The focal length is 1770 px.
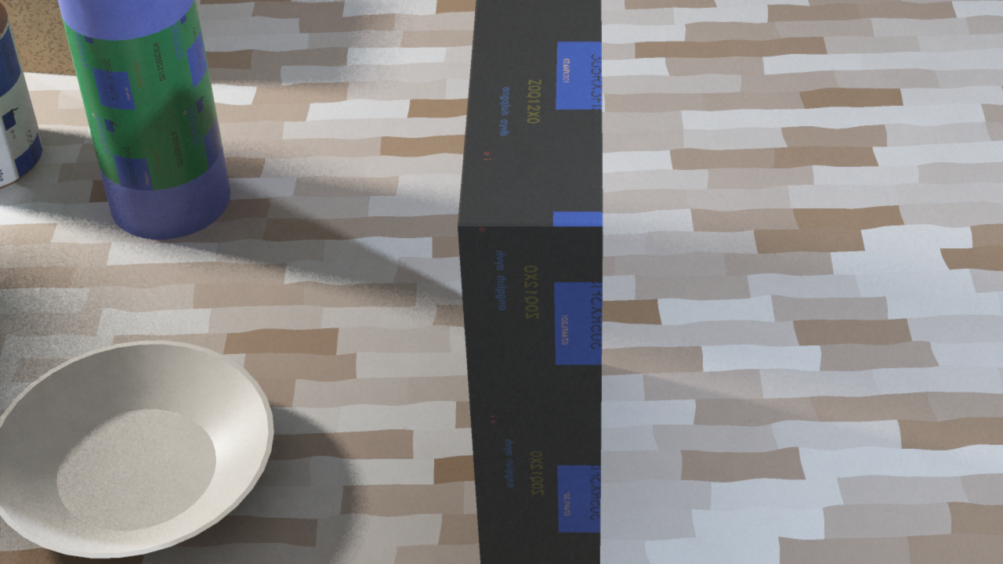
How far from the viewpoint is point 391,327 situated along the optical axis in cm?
102.7

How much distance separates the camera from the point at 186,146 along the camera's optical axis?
3.443 feet

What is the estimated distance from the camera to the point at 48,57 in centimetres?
120.6

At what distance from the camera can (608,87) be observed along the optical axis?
118.5 cm

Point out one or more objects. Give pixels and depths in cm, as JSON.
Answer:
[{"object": "plate", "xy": [132, 449], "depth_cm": 96.1}]

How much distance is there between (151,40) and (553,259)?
394mm

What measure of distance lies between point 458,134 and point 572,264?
1.565 ft

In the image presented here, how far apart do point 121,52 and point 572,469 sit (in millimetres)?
388

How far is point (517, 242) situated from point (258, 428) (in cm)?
31.2

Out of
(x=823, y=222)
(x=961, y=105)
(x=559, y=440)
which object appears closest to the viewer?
(x=559, y=440)

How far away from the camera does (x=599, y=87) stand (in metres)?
0.736

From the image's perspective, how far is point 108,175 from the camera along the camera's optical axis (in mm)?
1067

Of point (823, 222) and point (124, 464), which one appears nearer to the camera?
point (124, 464)

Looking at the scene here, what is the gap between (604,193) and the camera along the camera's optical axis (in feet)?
3.630

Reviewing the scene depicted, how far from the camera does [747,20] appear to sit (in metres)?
1.234

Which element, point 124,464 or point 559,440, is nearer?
point 559,440

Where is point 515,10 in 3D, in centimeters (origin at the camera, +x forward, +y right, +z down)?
(77.7, 0.6, -11.9)

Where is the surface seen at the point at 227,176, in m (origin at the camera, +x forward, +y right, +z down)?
(1.110, -0.172, -0.066)
